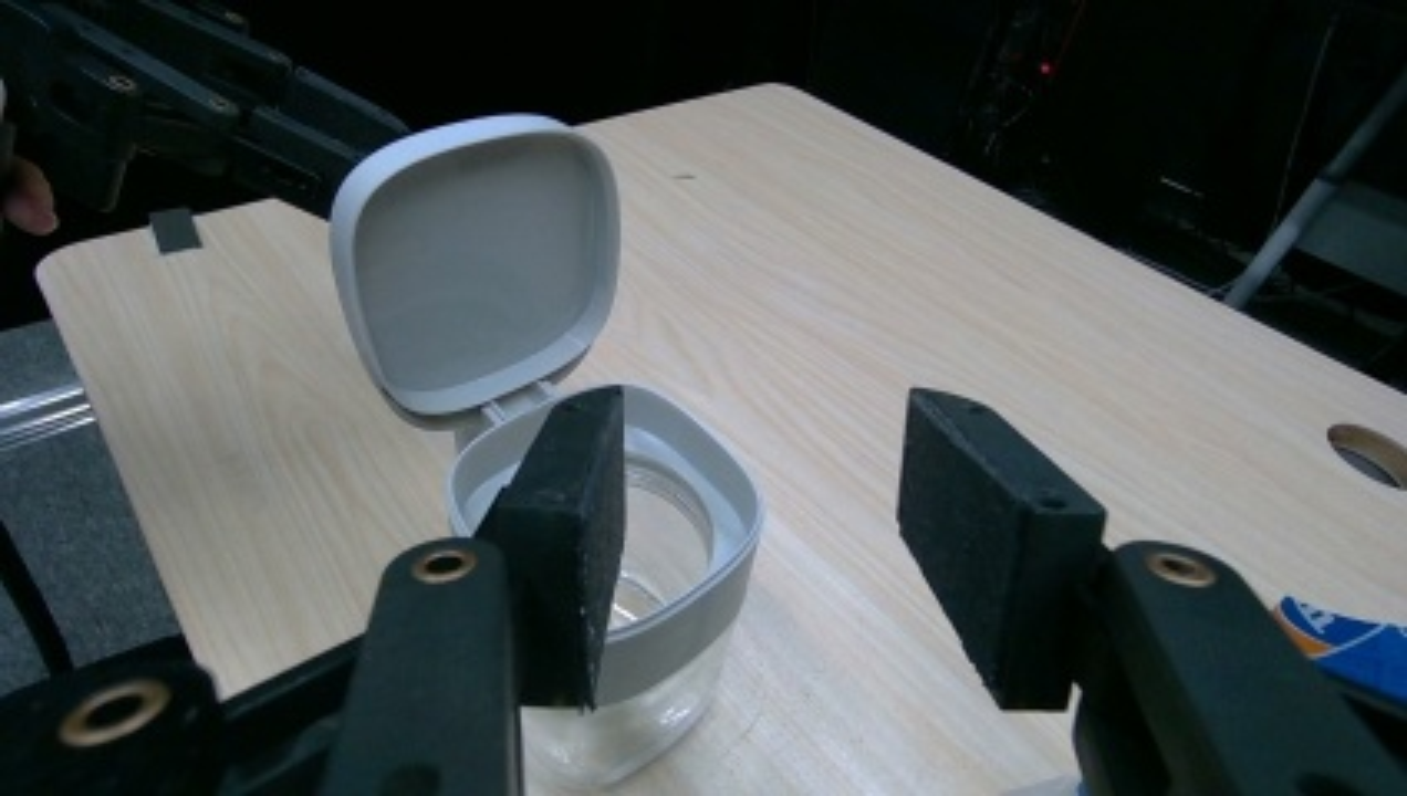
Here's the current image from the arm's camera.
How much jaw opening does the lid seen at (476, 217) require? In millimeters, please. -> 75 millimeters
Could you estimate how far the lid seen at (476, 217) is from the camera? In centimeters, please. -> 18 centimeters
